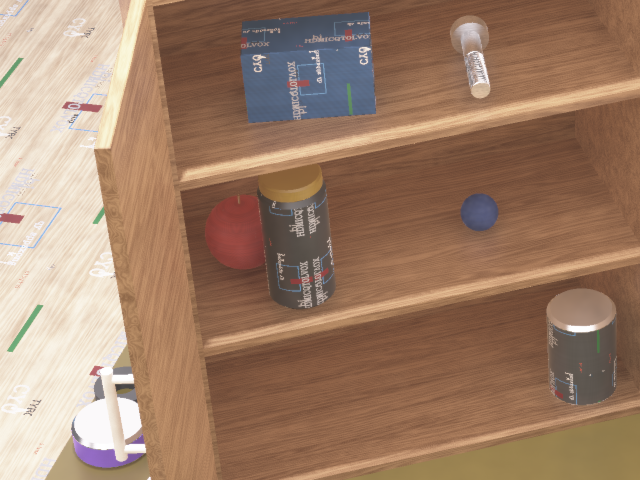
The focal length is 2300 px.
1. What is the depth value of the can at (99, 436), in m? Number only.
2.48
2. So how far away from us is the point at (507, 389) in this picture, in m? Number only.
2.53
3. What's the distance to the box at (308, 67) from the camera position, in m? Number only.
2.22
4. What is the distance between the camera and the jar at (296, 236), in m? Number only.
2.28
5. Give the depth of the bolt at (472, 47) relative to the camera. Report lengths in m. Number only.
2.28
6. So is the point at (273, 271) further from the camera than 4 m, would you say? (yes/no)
no
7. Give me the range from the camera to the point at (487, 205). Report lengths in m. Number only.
2.40
